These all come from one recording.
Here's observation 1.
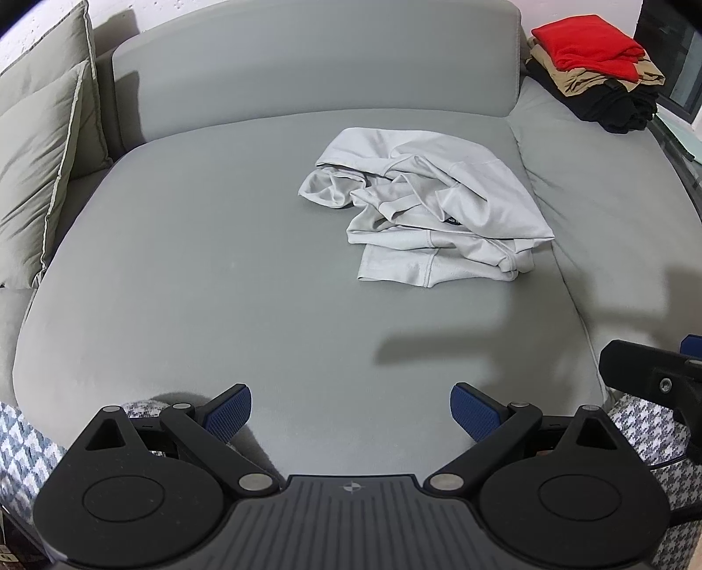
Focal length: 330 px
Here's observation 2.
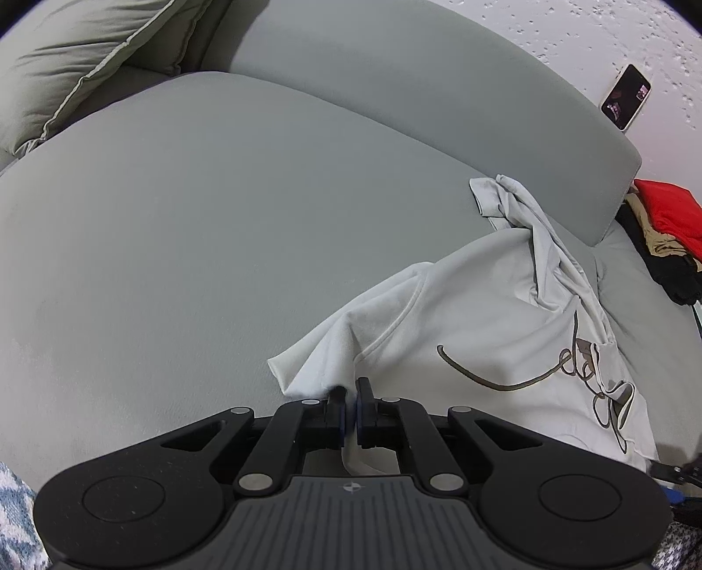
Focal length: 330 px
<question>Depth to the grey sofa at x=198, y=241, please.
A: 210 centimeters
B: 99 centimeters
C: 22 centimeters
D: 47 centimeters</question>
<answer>C: 22 centimeters</answer>
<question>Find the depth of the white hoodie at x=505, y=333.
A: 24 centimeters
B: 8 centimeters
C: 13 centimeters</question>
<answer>A: 24 centimeters</answer>
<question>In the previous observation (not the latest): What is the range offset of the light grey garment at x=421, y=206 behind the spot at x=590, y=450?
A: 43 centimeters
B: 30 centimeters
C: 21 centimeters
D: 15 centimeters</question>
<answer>B: 30 centimeters</answer>
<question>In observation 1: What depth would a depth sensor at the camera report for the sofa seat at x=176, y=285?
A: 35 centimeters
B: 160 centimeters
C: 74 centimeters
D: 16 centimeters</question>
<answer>A: 35 centimeters</answer>
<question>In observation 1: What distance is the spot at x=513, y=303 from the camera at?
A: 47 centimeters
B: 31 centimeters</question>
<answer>B: 31 centimeters</answer>
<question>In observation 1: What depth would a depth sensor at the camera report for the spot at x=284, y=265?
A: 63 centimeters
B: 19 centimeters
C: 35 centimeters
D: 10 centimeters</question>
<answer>C: 35 centimeters</answer>
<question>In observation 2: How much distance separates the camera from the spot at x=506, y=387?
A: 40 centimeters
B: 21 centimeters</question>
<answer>B: 21 centimeters</answer>
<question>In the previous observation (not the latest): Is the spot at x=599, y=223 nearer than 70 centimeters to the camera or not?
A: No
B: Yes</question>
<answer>B: Yes</answer>
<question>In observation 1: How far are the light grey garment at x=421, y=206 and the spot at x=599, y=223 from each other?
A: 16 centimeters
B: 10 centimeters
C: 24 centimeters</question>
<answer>C: 24 centimeters</answer>
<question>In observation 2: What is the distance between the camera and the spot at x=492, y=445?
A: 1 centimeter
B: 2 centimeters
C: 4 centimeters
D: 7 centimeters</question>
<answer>D: 7 centimeters</answer>
